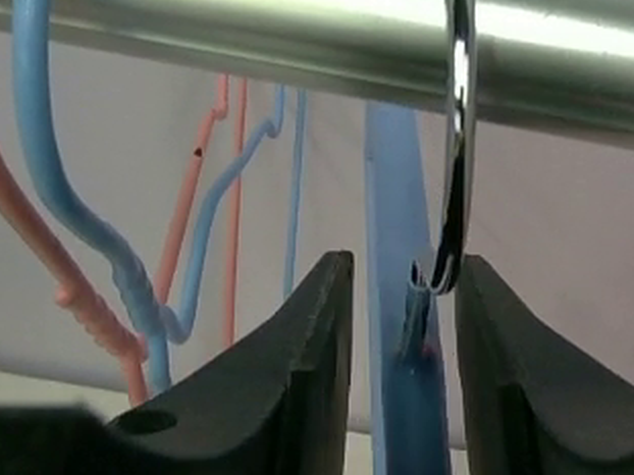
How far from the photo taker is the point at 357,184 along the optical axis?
42.7cm

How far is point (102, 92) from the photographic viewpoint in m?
0.418

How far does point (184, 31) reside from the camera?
9.6cm

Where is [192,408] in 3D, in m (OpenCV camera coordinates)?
(-0.012, 0.016, 0.081)

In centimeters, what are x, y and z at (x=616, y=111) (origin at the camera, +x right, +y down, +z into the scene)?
(3.4, -1.4, 8.7)

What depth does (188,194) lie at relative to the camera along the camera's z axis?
17.62 inches

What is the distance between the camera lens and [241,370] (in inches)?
3.67

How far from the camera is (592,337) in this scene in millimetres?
486

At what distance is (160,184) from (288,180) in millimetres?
77

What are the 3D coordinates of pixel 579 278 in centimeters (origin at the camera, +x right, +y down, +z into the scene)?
(15.0, 2.3, 44.6)

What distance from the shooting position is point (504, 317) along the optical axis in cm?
10.6

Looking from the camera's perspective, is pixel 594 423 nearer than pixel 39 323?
Yes

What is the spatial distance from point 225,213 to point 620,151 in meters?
0.223

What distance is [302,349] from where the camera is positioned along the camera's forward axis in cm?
9.8

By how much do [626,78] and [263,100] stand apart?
0.323 m

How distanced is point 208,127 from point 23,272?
0.755 ft

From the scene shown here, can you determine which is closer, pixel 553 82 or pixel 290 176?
pixel 553 82

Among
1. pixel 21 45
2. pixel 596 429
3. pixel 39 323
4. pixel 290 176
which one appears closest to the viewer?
pixel 596 429

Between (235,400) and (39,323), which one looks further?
(39,323)

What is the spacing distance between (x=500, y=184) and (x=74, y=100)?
22.5 centimetres

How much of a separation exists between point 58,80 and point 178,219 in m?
0.104

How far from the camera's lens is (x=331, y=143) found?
409 millimetres

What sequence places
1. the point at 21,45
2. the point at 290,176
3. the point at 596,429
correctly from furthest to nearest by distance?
1. the point at 290,176
2. the point at 21,45
3. the point at 596,429
